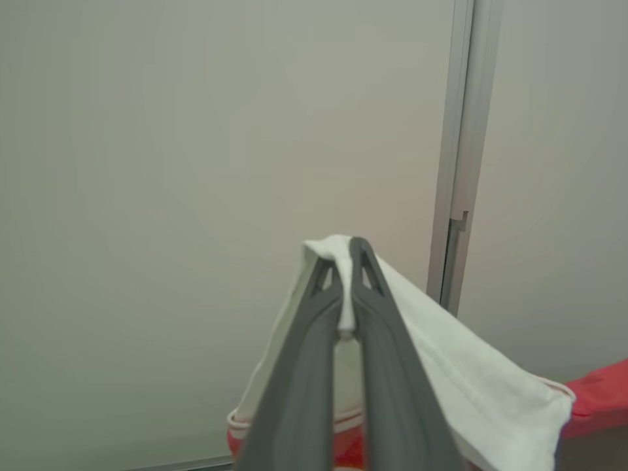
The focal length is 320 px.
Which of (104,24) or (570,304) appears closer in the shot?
(104,24)

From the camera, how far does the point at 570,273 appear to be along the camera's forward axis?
0.509 metres

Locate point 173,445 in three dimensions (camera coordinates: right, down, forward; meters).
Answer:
(-0.226, 0.340, 0.547)

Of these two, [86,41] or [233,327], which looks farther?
[233,327]

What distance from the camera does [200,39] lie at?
14.69 inches

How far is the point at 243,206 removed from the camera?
435mm

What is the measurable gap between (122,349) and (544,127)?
694 mm

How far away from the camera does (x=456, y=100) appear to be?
1.345 feet

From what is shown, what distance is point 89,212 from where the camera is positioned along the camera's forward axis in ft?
1.393

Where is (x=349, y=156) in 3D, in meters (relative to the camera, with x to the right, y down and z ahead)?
(0.048, -0.107, 0.423)

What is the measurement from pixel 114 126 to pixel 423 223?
0.416 meters

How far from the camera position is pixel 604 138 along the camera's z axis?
438mm

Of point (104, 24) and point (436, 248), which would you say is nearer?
point (104, 24)

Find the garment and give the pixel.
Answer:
(498, 405)

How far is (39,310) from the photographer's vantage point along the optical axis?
460 mm

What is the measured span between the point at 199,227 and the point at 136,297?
0.437 ft

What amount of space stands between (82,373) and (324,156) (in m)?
0.463

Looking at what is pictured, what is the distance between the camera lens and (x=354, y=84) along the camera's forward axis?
397mm
